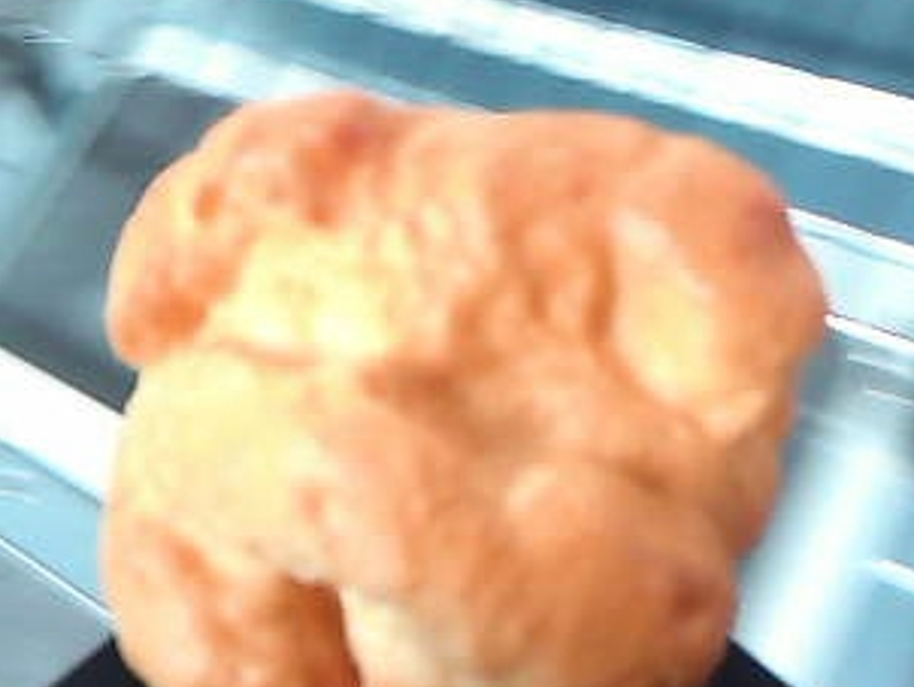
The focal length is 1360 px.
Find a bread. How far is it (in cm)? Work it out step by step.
Position in the image: (449, 449)
Edge pixels: (103, 553), (739, 562)
Size in pixels = sqrt((739 - 103)**2 + (562 - 553)**2) = 636 px
Physical size ~ 4.2 cm
Distance = focal length * physical size / size in pixels = 1360 * 4.2 / 636 = 9.0 cm
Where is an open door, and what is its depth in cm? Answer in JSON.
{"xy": [28, 325], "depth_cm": 41.4}
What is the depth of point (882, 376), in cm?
31.0
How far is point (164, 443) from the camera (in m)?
0.088
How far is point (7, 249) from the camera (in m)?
0.432
